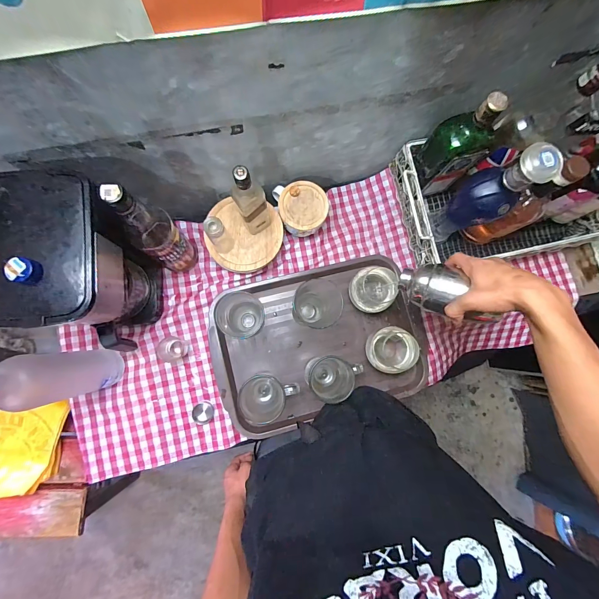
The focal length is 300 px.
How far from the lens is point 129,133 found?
1.348 ft

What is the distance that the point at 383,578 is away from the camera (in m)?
0.248

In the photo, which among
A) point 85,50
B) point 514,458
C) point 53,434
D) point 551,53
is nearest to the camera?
point 85,50

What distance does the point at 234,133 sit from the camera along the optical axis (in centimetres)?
45.5

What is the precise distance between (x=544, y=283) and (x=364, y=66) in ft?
1.135

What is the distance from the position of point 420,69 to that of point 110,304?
0.544 metres

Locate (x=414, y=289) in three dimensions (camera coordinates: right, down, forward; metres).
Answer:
(0.173, -0.015, 0.459)

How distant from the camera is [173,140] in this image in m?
0.445

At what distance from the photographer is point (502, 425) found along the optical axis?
1.320 meters

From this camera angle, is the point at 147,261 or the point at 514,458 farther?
the point at 514,458

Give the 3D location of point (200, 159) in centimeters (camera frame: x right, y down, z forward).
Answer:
(-16.4, -23.1, 50.0)

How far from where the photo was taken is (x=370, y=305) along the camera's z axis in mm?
615

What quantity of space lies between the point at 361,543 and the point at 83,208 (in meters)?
0.491

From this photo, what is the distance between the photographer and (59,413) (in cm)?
76.6

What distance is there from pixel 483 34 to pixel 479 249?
0.377 m

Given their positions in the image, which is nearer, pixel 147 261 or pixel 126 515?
pixel 147 261

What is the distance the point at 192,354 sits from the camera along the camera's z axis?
615mm

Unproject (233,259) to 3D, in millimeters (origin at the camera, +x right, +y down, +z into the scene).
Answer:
(-129, -78, 594)

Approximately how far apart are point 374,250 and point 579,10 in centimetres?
42.5

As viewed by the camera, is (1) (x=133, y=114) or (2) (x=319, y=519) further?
(1) (x=133, y=114)

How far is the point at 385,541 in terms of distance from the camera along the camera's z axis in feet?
0.943

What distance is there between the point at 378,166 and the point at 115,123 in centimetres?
48.8

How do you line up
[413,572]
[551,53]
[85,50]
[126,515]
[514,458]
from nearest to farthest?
[413,572]
[85,50]
[551,53]
[126,515]
[514,458]
